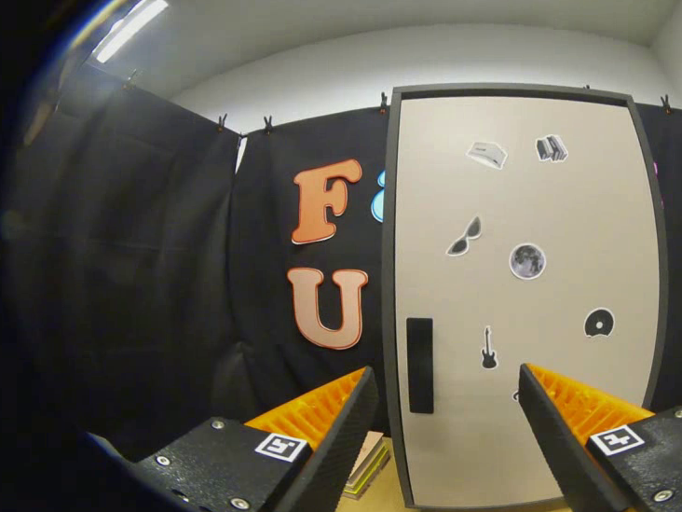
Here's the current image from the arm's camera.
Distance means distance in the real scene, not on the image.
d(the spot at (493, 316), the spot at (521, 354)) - 6.2 cm
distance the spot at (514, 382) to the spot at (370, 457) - 45.7 cm
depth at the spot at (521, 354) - 27.8 cm
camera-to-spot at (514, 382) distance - 27.7 cm
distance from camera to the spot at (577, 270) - 25.9 cm
